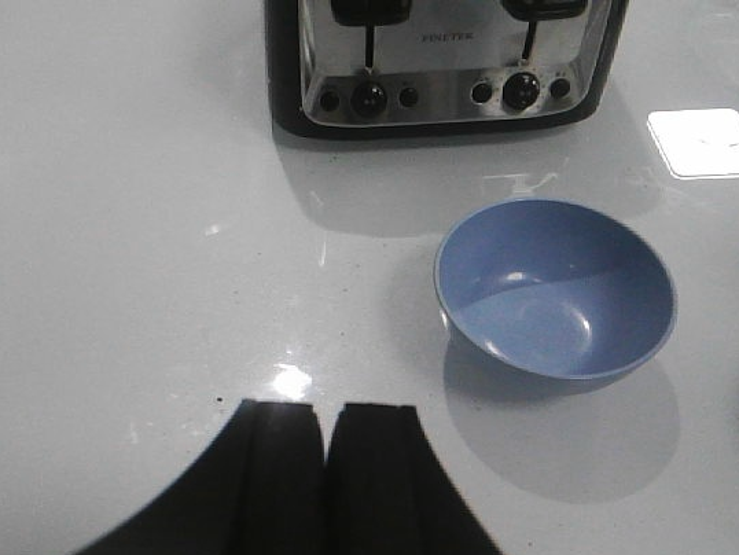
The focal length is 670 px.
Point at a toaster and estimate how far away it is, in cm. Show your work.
Pixel: (438, 62)
Endpoints: (268, 70), (609, 70)
Size in pixels = 609 − 268 = 341 px
Actual size ≈ 25.5 cm
Depth = focal length × actual size ÷ size in pixels = 670 × 25.5 ÷ 341 = 50.1 cm
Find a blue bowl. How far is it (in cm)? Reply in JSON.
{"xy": [555, 290], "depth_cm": 44.5}
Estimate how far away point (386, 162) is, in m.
0.537
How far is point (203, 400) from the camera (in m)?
0.408
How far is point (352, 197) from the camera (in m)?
0.514
